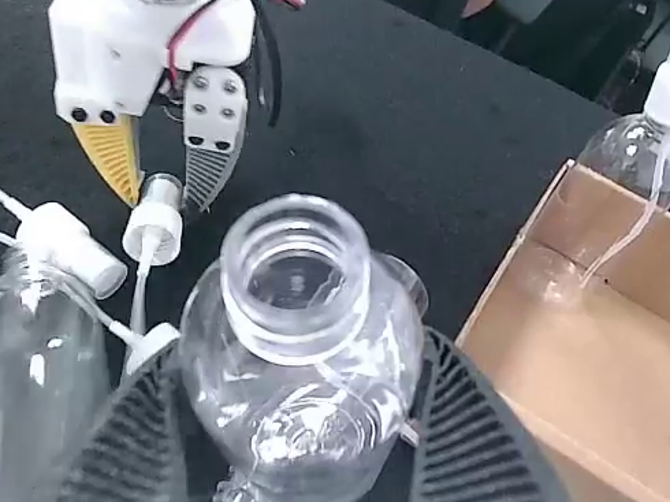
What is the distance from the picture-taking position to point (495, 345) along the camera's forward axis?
0.899 feet

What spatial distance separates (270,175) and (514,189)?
13.4 cm

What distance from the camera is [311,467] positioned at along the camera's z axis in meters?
0.108

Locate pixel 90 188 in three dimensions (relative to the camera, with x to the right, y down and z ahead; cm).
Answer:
(-11.0, -2.8, 27.9)

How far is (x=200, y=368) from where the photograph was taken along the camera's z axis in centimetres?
10.9

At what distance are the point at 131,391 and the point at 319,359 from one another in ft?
0.108

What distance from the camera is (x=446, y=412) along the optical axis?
0.104 metres

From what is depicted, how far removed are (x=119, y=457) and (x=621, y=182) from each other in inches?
9.03

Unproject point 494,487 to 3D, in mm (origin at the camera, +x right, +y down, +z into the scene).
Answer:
(22, 33, 89)

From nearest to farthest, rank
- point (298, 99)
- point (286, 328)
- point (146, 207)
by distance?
point (286, 328)
point (146, 207)
point (298, 99)

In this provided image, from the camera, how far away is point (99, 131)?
22.5 centimetres

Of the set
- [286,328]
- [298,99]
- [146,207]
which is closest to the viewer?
[286,328]

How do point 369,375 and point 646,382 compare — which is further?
point 646,382

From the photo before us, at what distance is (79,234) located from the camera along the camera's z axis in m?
0.240

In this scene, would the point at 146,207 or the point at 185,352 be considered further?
the point at 146,207

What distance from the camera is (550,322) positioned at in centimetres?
28.7

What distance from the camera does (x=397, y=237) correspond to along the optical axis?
30.1cm

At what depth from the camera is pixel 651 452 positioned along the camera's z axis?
25.7 centimetres

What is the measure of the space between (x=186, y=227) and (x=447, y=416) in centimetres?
20.0

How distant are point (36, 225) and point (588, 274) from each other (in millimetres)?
243

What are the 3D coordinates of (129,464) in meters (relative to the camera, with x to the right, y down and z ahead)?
(-0.031, 0.032, 0.094)

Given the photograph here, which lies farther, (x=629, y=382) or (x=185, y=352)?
(x=629, y=382)

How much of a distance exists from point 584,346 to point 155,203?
0.648 ft
